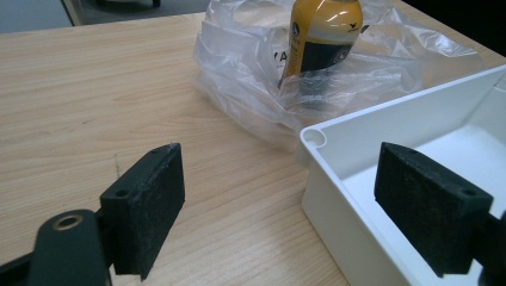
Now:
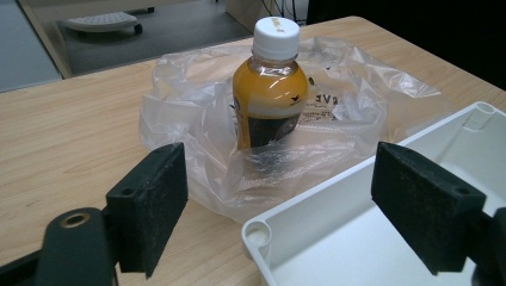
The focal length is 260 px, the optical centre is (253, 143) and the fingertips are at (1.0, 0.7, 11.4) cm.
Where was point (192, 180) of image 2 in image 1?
[251, 93]
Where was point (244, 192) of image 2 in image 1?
[300, 105]
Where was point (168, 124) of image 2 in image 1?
[224, 51]
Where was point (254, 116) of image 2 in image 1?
[312, 41]
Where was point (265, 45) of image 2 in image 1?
out of view
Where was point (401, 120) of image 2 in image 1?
[433, 81]
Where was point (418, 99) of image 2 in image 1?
[452, 58]
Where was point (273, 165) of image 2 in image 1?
[327, 85]
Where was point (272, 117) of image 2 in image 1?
[329, 42]
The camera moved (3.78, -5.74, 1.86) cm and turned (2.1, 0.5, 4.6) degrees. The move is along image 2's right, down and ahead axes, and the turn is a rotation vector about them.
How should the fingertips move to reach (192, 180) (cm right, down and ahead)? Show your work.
In image 1: (251, 93)
Lens distortion: small
With the camera's turn undone = (251, 93) rotated by (-2.1, -0.5, -4.6) degrees = (245, 103)
Shift in y = 103 - 180 = -77 px
Pixels from centre = 103 - 143 = -40 px
Depth = (focal length * move down - pixels from centre * move ahead) / shift = (260 * (-5.74) - (-40) * 1.86) / (-77) = (-1492.4 - (-74.4)) / (-77) = -1418 / (-77) = 18.4 cm
Right of the camera = (x - centre x) * depth / focal length = (192 - 253) * 18.4 / 260 = -4.3 cm
Down from the camera = (y - centre y) * depth / focal length = (180 - 143) * 18.4 / 260 = 2.6 cm
Offset = (right, down, depth) - fingertips = (-4.3, 2.6, 18.4) - (1.0, 0.7, 11.4) = (-5.3, 1.9, 7.0) cm
Between the fingers? no
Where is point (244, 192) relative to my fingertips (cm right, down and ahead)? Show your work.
In image 1: (300, 105)
Lens distortion: small
With the camera's turn undone = (300, 105) rotated by (-2.1, -0.5, -4.6) degrees = (295, 111)
Shift in y = 111 - 192 = -81 px
Pixels from centre = 111 - 143 = -32 px
Depth = (focal length * move down - pixels from centre * move ahead) / shift = (260 * (-5.74) - (-32) * 1.86) / (-81) = (-1492.4 - (-59.52)) / (-81) = -1432.88 / (-81) = 17.7 cm
Right of the camera = (x - centre x) * depth / focal length = (244 - 253) * 17.7 / 260 = -0.6 cm
Down from the camera = (y - centre y) * depth / focal length = (192 - 143) * 17.7 / 260 = 3.3 cm
Offset = (right, down, depth) - fingertips = (-0.6, 3.3, 17.7) - (1.0, 0.7, 11.4) = (-1.6, 2.6, 6.3) cm
Between the fingers? no
